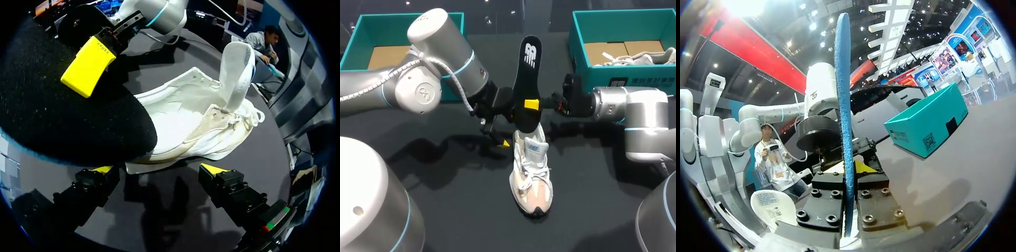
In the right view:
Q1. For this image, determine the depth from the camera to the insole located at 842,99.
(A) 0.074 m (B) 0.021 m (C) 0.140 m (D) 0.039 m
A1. A

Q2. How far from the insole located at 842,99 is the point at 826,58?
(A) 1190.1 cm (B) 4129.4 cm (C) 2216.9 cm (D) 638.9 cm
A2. D

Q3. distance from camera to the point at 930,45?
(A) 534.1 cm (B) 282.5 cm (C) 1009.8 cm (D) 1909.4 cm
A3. A

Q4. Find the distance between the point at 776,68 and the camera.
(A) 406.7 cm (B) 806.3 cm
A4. A

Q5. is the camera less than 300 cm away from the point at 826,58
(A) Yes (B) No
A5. B

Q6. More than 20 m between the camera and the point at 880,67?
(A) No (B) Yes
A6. A

